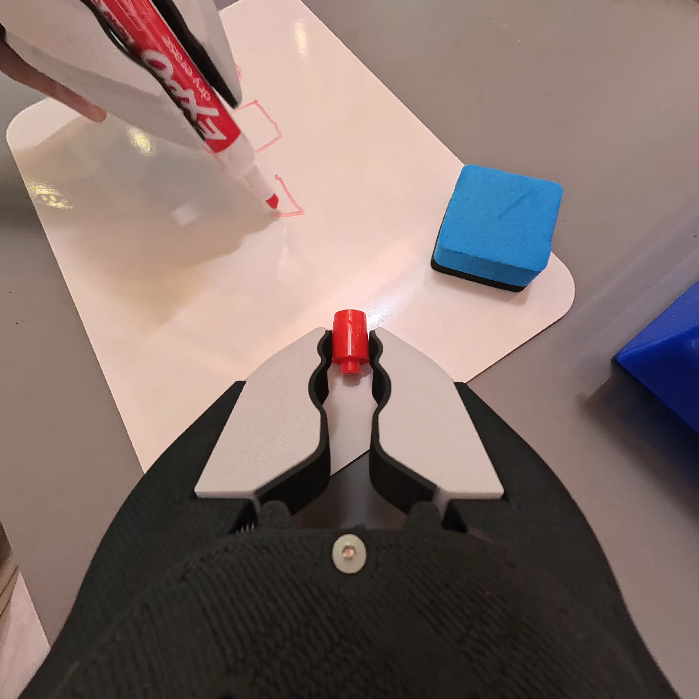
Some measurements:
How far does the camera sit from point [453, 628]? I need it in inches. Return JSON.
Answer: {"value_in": 1.6}
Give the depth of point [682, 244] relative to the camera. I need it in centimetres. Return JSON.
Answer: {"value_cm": 15.2}
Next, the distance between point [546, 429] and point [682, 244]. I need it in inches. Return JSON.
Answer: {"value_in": 4.9}
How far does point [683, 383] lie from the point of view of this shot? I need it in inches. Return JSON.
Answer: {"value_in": 3.8}
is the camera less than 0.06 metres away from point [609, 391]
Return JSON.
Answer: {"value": false}
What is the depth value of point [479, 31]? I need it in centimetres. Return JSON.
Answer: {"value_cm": 20.1}
